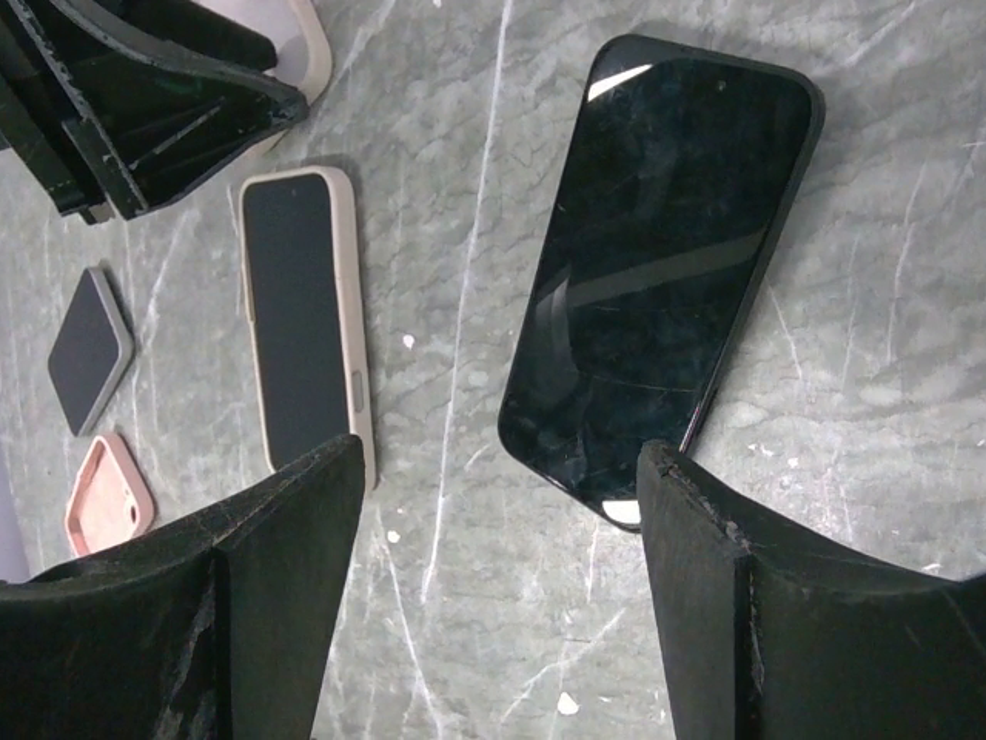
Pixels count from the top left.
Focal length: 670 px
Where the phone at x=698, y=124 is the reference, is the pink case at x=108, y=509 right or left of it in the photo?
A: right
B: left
B
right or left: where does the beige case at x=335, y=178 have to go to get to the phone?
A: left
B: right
B
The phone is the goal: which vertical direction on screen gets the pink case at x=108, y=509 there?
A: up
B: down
A
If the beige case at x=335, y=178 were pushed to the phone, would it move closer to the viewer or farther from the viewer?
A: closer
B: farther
A
